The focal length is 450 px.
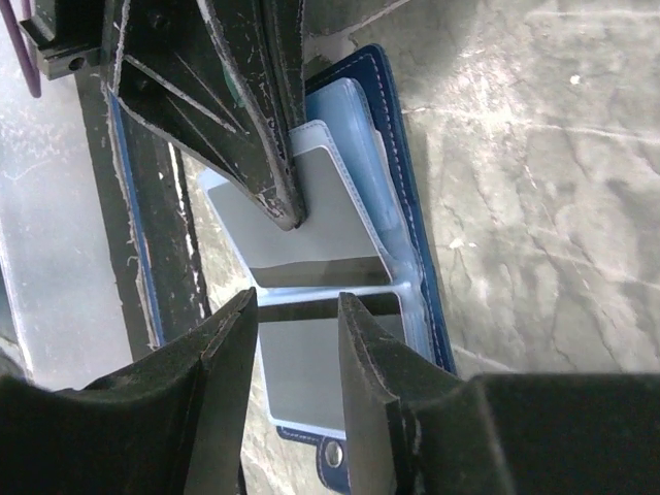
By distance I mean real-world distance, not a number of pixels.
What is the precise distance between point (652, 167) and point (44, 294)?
56.6 cm

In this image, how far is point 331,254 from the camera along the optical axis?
0.171m

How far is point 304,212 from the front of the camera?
0.166m

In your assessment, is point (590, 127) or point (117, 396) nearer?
point (117, 396)

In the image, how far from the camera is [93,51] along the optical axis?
0.145 m

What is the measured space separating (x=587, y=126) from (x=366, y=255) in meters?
0.077

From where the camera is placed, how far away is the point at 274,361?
20.8cm

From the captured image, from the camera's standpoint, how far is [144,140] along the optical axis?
28.4cm

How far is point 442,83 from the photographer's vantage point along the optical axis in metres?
0.147

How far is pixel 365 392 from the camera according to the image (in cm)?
6.8

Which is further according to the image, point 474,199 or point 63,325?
point 63,325

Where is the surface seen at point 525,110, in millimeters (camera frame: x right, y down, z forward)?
(57, -40, 131)

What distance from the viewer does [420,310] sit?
0.517 ft

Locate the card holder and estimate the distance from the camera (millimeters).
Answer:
(395,155), 157 millimeters

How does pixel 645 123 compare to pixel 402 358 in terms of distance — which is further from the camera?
pixel 645 123

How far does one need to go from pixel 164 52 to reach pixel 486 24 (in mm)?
102

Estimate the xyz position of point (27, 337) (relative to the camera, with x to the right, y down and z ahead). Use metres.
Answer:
(-0.422, 0.126, 0.602)

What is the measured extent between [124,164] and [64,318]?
0.250m
